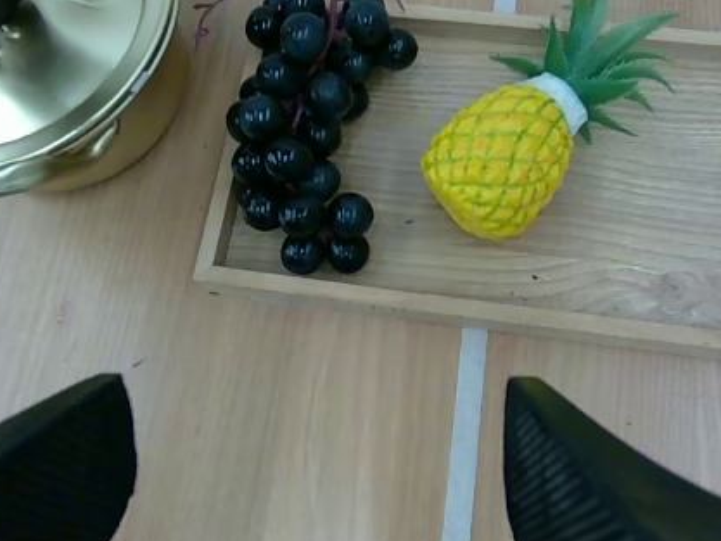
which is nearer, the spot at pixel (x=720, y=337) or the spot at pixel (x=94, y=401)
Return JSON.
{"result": "spot at pixel (x=94, y=401)"}

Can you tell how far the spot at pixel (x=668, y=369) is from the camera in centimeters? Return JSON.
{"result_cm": 30.4}

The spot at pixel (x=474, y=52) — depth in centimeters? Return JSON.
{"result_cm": 34.7}

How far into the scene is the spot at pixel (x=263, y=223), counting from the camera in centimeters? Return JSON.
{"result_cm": 30.7}

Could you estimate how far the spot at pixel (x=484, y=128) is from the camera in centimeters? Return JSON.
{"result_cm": 27.2}

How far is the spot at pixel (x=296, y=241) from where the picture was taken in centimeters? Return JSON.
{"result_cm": 30.8}

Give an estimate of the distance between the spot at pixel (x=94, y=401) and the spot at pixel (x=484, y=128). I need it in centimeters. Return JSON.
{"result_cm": 20.5}

